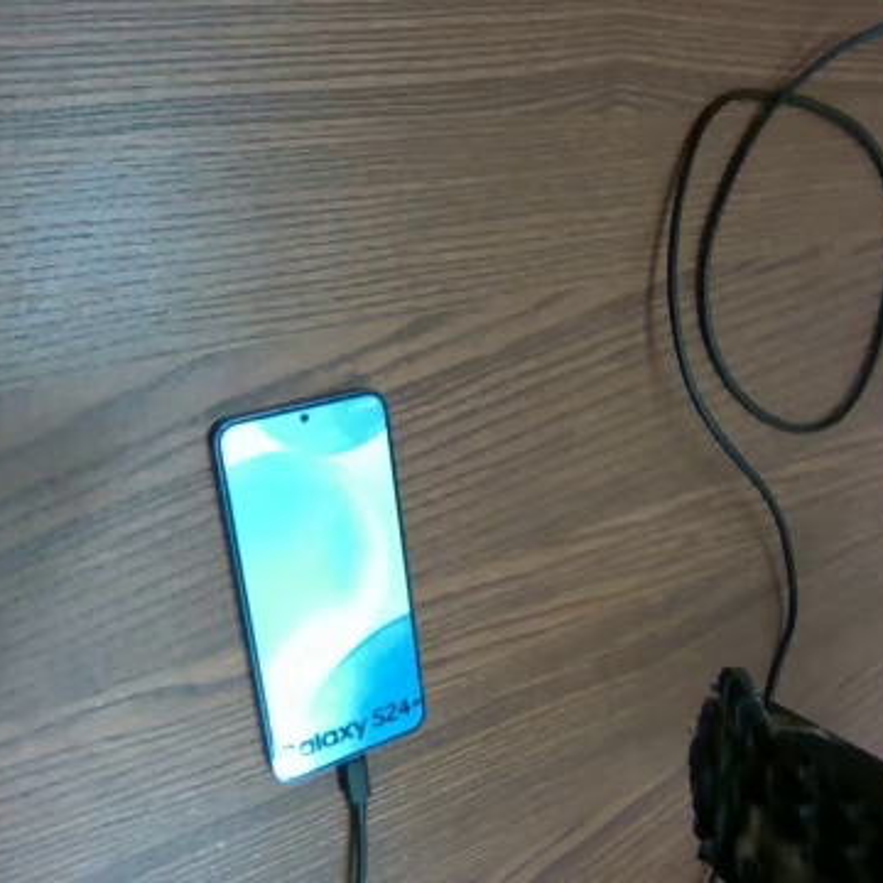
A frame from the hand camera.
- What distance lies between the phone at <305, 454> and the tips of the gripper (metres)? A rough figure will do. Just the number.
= 0.22
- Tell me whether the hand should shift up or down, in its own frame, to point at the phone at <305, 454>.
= down
